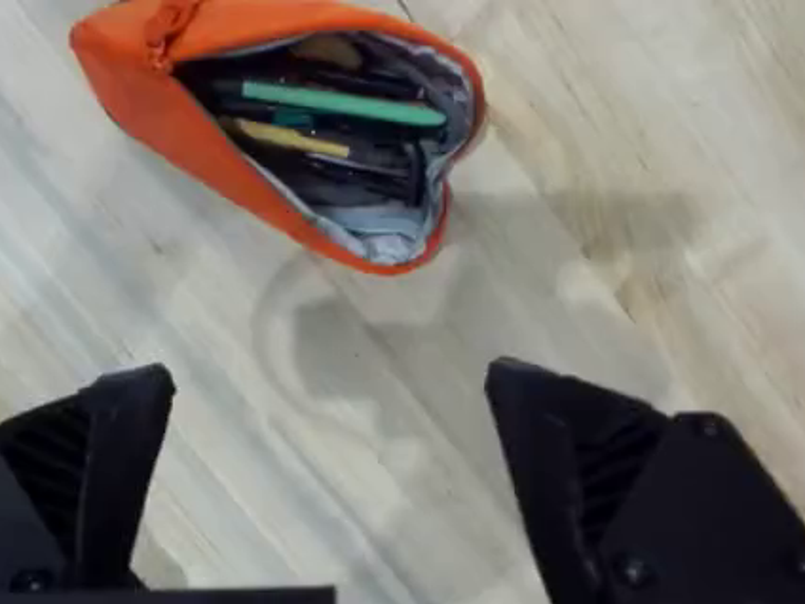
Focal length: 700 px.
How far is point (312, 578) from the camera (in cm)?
49.1
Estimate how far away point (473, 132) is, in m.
0.36
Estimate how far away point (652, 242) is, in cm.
41.8
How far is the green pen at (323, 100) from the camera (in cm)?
38.6
